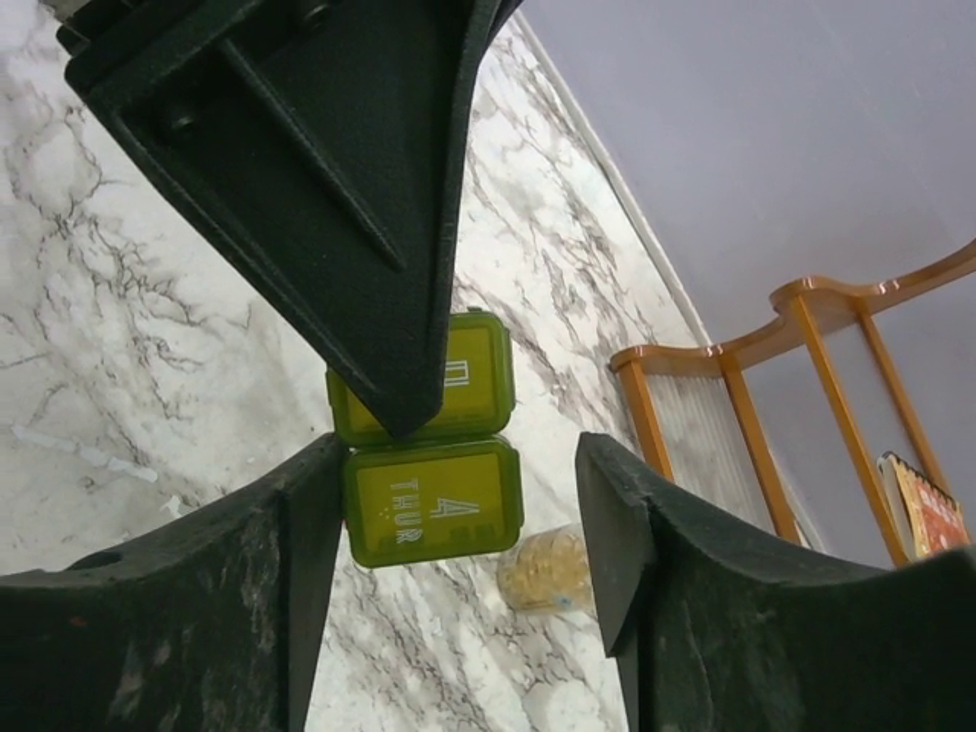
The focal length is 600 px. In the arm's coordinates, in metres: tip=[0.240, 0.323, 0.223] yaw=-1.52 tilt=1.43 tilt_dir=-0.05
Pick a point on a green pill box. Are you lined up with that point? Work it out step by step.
Green pill box: pixel (424, 502)
Going straight down, the gripper lands at: (463, 442)
Offset right in the image ≈ -0.010 m
Offset up in the image ≈ -0.017 m
Image right, in the arm's axes = (cos(yaw), sin(yaw)) = (cos(-1.52), sin(-1.52)) = (0.051, -0.999)
Image up, in the arm's axes = (-sin(yaw), cos(yaw)) = (0.999, 0.051)
Move = offset right * image right + offset up * image up = -0.010 * (0.051, -0.999) + (-0.017) * (0.999, 0.051) = (-0.017, 0.009) m
New position = tip + move = (0.240, 0.323) + (-0.017, 0.009) = (0.223, 0.332) m
Length of the move = sqrt((-0.017)^2 + 0.009^2) = 0.019 m
Lined up (within 0.02 m)? 0.019 < 0.02, so yes
